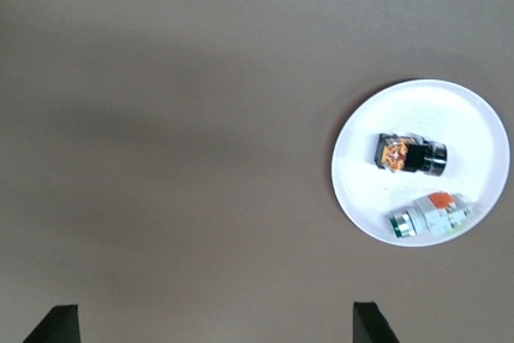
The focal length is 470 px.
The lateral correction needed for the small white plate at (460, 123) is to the right.
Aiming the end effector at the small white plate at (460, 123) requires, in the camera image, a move up.
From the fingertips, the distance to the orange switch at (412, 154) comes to 0.360 m.
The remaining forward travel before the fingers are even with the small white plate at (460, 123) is 0.327 m.
